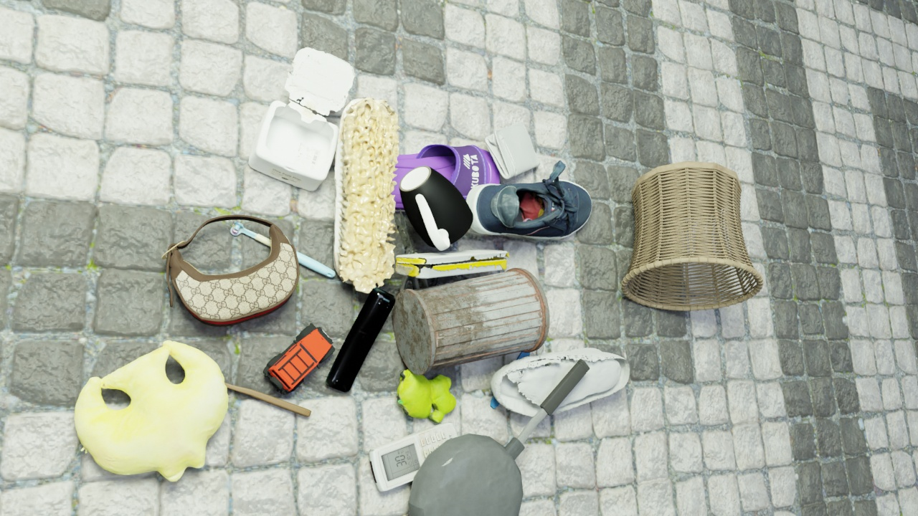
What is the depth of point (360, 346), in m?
0.907
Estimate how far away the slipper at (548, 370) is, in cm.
105.0
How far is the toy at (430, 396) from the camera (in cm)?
95.9
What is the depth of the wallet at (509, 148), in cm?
110.4
